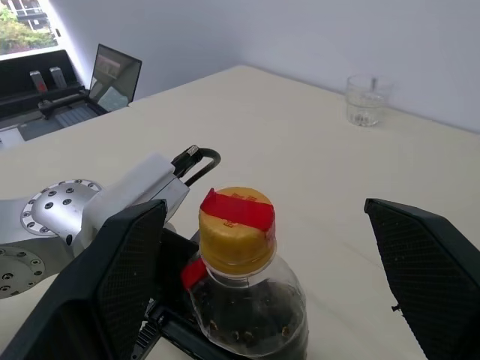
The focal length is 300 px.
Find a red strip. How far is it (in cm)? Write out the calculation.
Position in the image: (253, 214)
Edges: (204, 199), (274, 219)
Span in the image = √((274 - 204)² + (219 - 199)²) = 73 px
True span ≈ 2.8 cm
Distance from the camera = focal length · true span / span in the image = 300 · 2.8 / 73 = 11.5 cm
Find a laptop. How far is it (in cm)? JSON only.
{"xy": [115, 74], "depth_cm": 99.5}
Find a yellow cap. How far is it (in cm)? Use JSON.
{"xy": [235, 249], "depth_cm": 10.1}
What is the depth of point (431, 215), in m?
0.08
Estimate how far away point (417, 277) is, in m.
0.08
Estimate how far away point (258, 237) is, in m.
0.10
